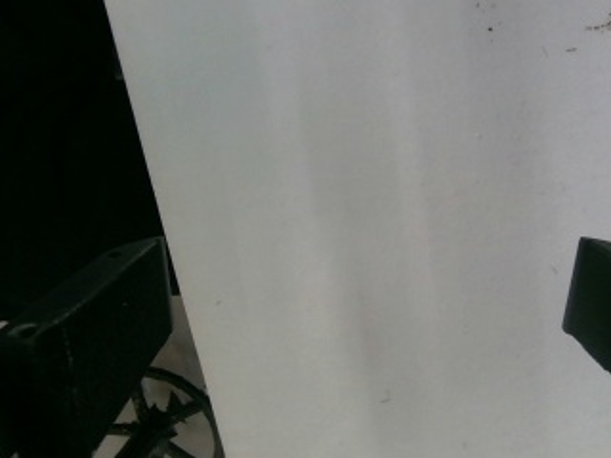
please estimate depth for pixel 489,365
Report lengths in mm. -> 224 millimetres or so.
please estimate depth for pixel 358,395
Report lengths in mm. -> 234 millimetres or so.
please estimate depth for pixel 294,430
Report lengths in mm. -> 241 millimetres or so.
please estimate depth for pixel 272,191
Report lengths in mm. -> 220 millimetres or so.
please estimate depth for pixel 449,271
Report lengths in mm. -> 218 millimetres or so.
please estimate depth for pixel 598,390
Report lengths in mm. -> 221 millimetres or so.
